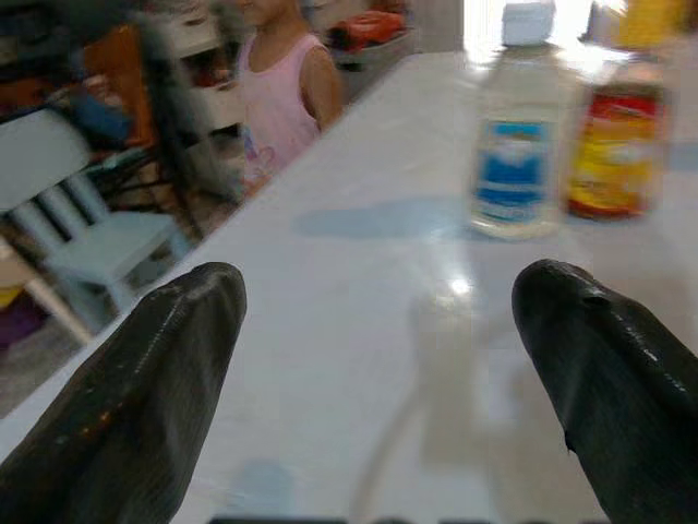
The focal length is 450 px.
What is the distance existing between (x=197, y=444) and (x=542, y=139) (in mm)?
242

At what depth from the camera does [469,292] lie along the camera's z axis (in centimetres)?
26.8

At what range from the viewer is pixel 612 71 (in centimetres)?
25.3

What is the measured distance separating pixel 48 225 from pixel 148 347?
146.8cm

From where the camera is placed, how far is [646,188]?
27.8 cm

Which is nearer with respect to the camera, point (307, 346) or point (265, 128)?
point (307, 346)

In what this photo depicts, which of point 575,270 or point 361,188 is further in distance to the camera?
point 361,188

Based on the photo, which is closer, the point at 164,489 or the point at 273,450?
the point at 164,489

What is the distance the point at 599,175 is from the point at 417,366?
0.556 feet

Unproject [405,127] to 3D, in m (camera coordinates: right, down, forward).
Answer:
(0.061, -0.154, 0.509)

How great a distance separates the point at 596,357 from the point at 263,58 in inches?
37.54

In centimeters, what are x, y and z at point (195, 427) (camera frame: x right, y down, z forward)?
(-2.7, 2.8, 7.7)

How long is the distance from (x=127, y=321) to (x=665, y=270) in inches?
11.40

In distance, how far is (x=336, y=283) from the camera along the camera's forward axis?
0.294m

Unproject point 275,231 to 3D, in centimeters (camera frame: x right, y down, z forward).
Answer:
(-6.1, -2.4, 35.7)

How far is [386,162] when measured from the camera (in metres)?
0.436

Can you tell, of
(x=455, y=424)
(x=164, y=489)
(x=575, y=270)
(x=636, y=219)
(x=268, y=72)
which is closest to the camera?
(x=164, y=489)

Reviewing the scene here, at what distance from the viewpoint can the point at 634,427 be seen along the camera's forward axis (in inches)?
2.60

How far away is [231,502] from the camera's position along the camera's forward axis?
18.8cm

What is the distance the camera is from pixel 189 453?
0.247ft

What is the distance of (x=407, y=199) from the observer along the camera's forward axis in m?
0.370

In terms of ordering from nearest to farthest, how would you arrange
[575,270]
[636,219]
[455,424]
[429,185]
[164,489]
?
1. [164,489]
2. [575,270]
3. [455,424]
4. [636,219]
5. [429,185]

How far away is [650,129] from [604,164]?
2.9 cm
